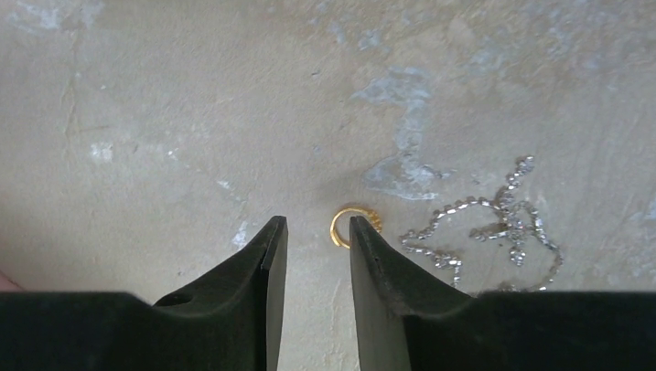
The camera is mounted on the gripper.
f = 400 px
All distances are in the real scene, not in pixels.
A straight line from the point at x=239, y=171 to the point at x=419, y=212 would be eight centimetres long.
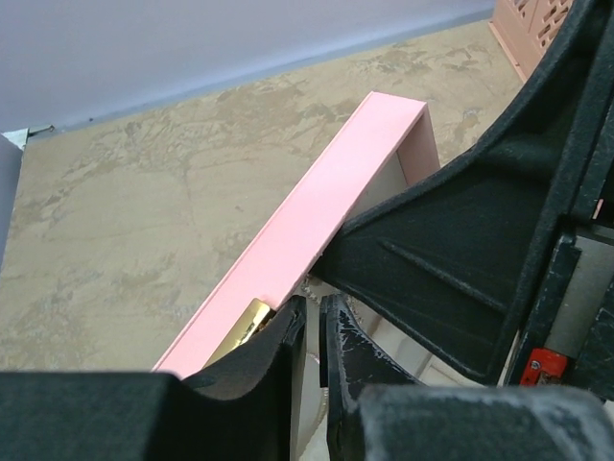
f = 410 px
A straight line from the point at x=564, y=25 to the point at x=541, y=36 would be forty centimetres long.
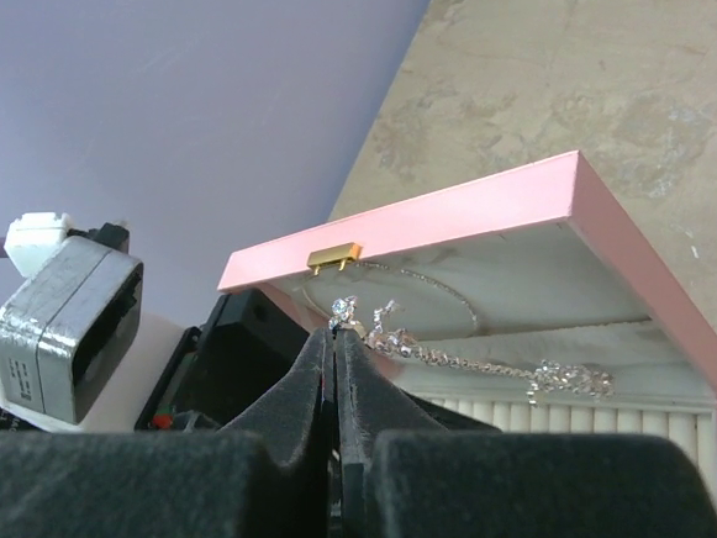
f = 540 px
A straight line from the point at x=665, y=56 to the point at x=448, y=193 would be thirty-three centimetres long.
